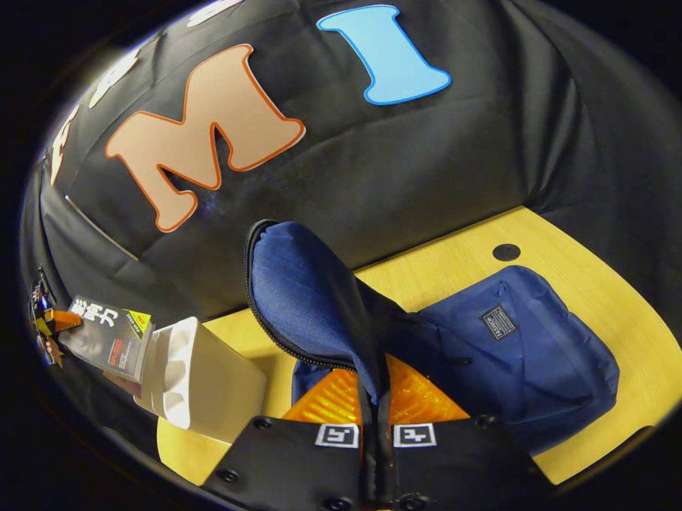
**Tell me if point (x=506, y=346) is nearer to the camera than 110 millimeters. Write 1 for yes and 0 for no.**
0

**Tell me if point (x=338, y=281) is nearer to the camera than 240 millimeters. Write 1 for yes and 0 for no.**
1

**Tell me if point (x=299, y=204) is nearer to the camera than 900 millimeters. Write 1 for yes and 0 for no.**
1

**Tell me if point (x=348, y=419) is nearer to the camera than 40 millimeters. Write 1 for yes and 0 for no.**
0

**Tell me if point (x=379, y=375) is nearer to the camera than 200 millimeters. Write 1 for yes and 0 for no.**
1

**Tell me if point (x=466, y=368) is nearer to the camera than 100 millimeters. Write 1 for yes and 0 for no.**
0

